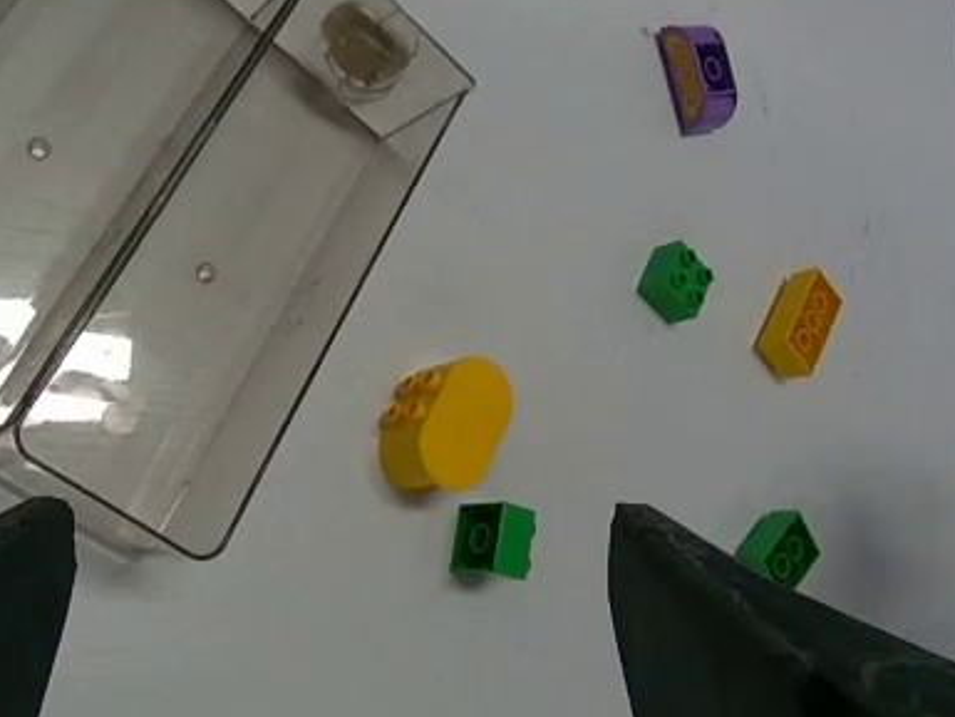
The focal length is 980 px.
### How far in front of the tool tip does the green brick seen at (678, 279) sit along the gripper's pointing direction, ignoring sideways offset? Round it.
about 31 centimeters

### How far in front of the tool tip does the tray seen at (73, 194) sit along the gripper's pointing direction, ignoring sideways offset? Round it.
about 22 centimeters

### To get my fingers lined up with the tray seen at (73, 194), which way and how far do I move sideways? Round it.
11 centimeters to the left

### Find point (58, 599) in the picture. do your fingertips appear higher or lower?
higher

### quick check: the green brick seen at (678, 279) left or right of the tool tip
right

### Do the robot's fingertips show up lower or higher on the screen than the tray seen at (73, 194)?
lower

